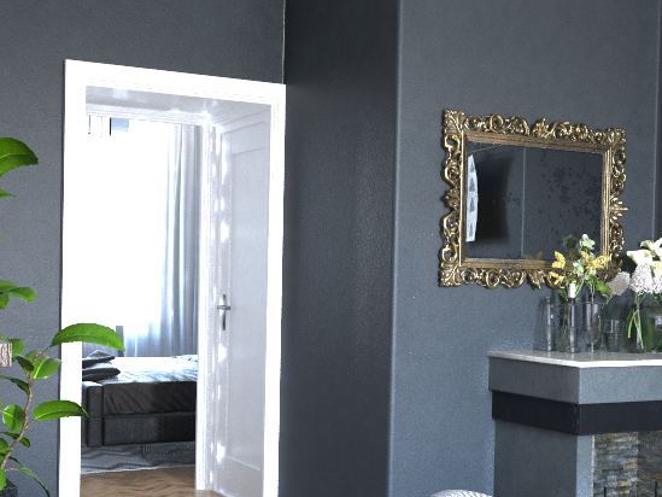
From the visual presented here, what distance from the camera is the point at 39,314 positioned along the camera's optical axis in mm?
4984

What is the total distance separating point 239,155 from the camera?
242 inches

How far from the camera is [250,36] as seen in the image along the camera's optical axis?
5.52 meters

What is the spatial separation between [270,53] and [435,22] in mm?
1169

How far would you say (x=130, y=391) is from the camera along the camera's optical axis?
708 cm

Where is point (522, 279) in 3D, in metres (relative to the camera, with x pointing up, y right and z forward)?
(-0.14, 0.87, 4.85)

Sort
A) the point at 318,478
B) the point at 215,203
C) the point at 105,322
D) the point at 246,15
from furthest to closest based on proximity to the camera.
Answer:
the point at 105,322, the point at 215,203, the point at 246,15, the point at 318,478

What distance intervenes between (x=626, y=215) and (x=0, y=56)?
3.04m

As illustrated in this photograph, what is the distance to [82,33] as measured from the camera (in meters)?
5.11

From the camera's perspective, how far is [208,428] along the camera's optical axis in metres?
6.33

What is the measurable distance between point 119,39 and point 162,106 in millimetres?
912

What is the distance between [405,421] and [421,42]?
163cm

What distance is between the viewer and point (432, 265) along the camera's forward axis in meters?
4.67

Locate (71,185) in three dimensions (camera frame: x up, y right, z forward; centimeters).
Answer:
(30, -122, 503)

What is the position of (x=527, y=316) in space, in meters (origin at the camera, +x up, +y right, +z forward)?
(-0.31, 0.90, 4.91)

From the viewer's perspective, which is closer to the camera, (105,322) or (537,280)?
(537,280)

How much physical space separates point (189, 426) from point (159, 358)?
1.41 m

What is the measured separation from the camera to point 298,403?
17.5 feet

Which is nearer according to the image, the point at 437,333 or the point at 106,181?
the point at 437,333

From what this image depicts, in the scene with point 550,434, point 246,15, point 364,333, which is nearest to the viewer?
point 550,434

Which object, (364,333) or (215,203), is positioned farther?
(215,203)

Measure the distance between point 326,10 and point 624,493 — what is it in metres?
2.74

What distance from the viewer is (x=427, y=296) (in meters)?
4.65
